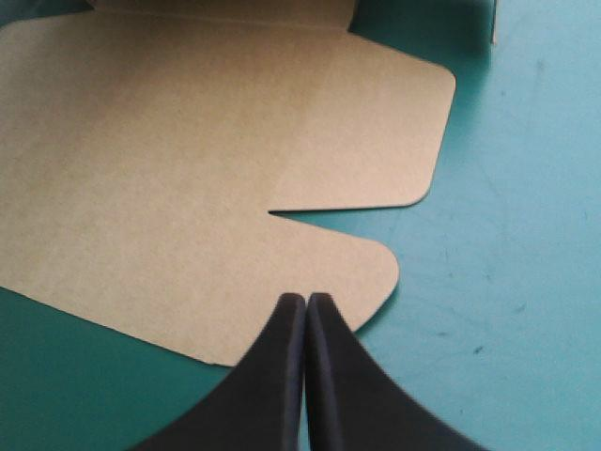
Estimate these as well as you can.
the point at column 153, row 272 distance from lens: 0.307 meters
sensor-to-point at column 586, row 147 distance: 0.297 meters
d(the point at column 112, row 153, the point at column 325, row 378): 0.335 meters
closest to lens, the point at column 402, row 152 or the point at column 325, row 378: The point at column 325, row 378
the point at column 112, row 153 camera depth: 0.369 meters
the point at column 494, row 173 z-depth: 0.300 meters
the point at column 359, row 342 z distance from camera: 0.093 meters
